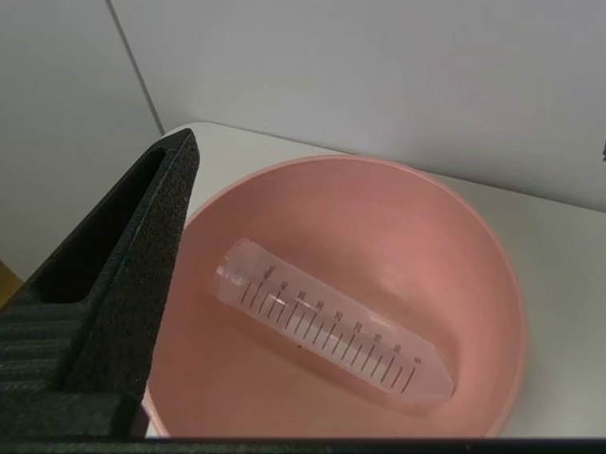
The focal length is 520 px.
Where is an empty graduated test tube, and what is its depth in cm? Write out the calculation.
Pixel: (333, 327)
Opposite edges: (221, 262), (451, 393)
Size in the image = √((451 - 221)² + (393 - 262)²) = 265 px
Physical size ≈ 12.0 cm
Distance = focal length × physical size / size in the image = 520 × 12.0 / 265 = 23.5 cm
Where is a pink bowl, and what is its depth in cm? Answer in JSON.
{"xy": [493, 262], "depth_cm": 22.7}
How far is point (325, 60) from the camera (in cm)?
30.3
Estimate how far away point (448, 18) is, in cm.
26.0
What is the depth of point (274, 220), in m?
0.26
